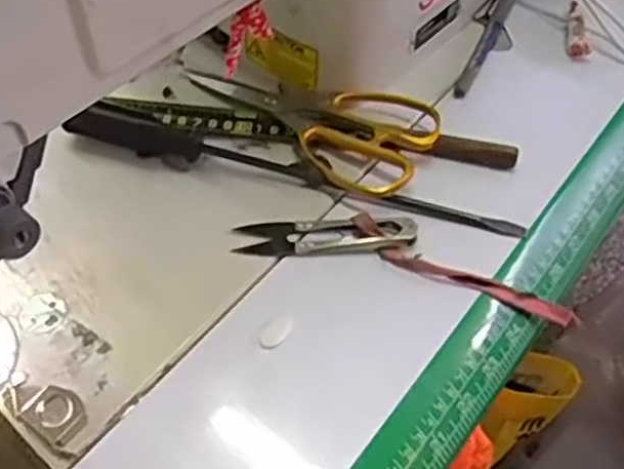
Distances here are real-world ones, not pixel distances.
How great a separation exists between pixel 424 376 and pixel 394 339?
0.079 ft

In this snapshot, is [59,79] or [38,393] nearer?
[59,79]

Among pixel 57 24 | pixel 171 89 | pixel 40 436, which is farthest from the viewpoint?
pixel 171 89

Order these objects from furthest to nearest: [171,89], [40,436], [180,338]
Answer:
[171,89] > [180,338] > [40,436]

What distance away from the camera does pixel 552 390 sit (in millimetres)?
723

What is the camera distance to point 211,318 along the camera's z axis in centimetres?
39.8

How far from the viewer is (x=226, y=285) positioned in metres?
0.411

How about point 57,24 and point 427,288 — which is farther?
point 427,288

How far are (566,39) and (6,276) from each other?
0.402 meters

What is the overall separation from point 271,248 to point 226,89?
13.4 cm

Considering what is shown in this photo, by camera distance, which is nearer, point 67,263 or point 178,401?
point 178,401

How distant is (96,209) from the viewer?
438mm

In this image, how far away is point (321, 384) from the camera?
374 mm

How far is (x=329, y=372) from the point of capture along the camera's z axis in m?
0.378

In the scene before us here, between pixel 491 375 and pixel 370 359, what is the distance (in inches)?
2.71

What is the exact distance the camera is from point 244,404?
1.202ft

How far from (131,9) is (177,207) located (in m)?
0.168

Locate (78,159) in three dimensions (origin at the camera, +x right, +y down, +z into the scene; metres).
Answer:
(-0.143, -0.046, 0.459)

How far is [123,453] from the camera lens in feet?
1.150

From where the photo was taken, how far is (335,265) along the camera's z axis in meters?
0.417

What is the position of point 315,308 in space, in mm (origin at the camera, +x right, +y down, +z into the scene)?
(2, 39, 401)

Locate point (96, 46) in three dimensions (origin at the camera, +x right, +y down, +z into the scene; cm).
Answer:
(-8.2, -7.2, 28.5)

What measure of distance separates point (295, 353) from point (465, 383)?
0.290 feet
